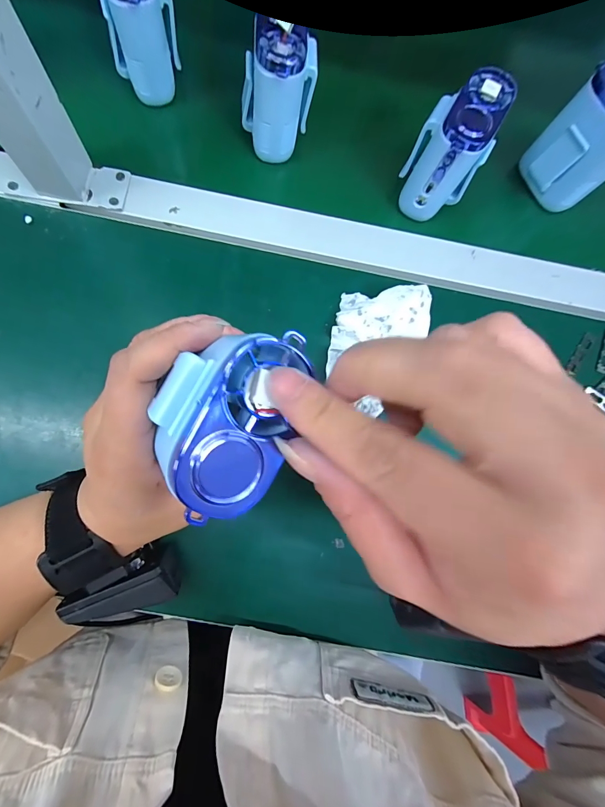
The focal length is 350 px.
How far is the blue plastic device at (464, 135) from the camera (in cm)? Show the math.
Endpoints: (499, 68), (409, 219)
Physical size ≈ 14.0 cm
Size in the image = √((499 − 409)² + (219 − 68)²) = 176 px
Distance from the camera = focal length × physical size ÷ size in the image = 350 × 14.0 ÷ 176 = 27.8 cm
